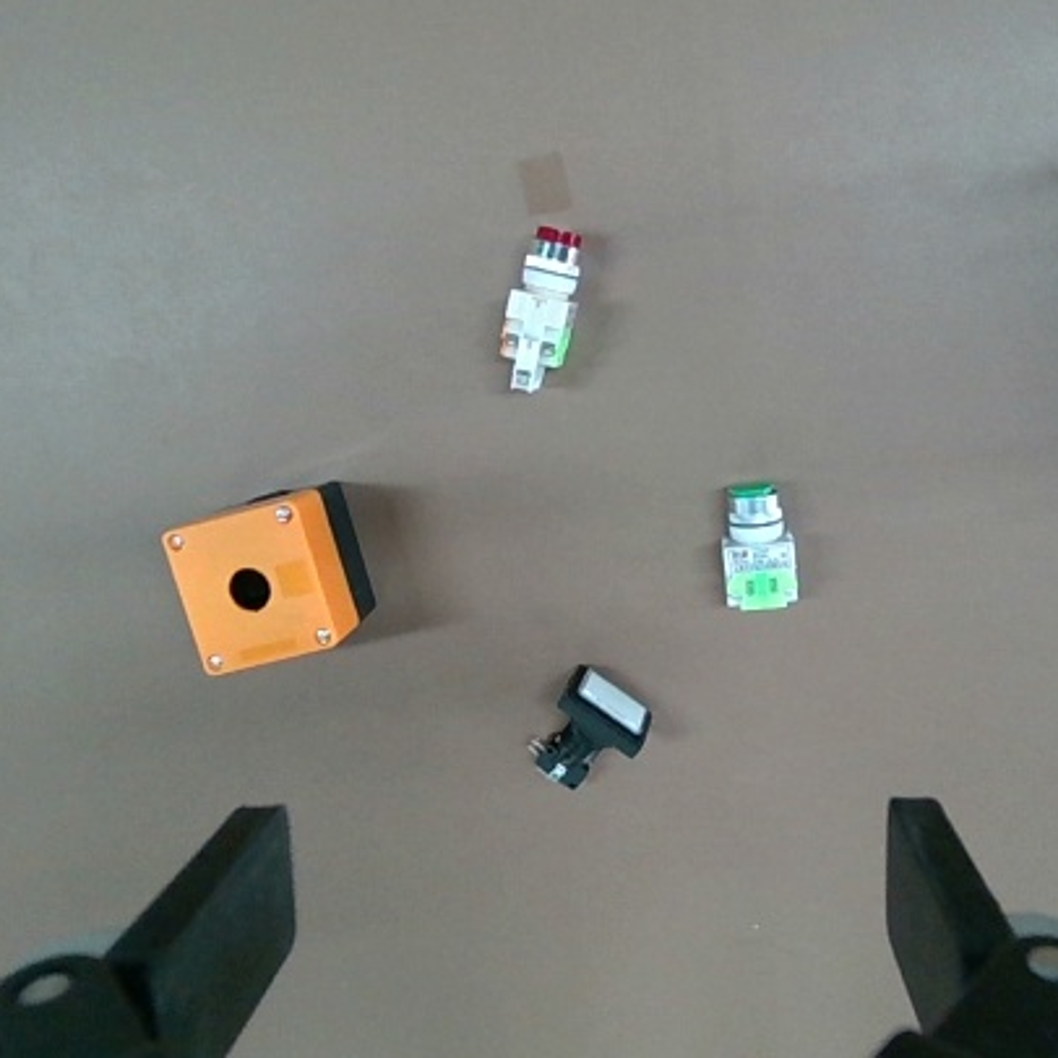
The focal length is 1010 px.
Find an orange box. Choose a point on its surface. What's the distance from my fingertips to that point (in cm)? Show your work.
Where the fingertips would meet: pixel (596, 825), depth ≈ 16.4 cm
Orange box: pixel (272, 574), depth ≈ 49.3 cm
Ahead = object depth - fingertip depth = 49.3 - 16.4 = 32.9 cm
Right of the fingertips ≈ -17.9 cm
Down from the fingertips ≈ 0.2 cm
Straight-line distance = √(ahead² + right² + down²) = √(32.9² + (-17.9)² + 0.2²) = 37.5 cm
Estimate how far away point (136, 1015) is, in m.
0.103
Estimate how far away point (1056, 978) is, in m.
0.101
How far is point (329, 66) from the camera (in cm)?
52.4
